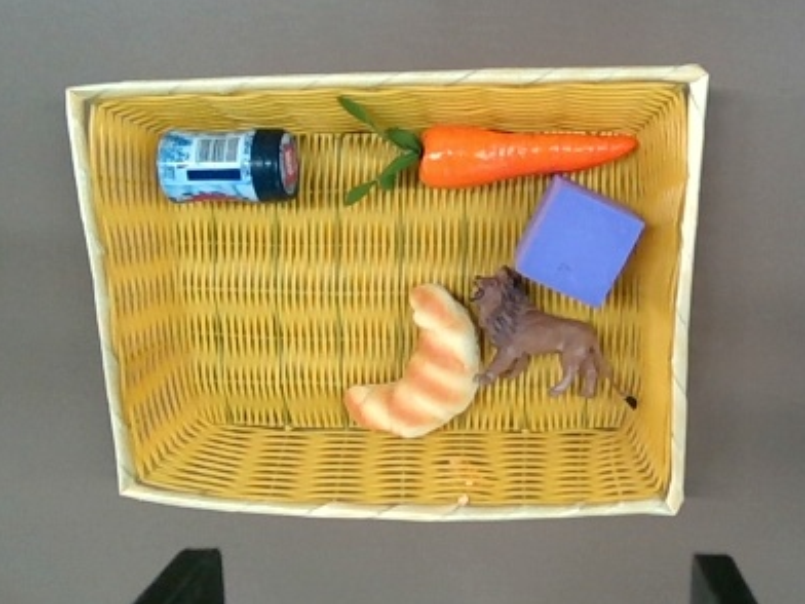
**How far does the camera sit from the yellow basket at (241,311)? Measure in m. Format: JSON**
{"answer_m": 0.573}

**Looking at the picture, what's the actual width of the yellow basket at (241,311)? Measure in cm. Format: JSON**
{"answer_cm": 37.9}

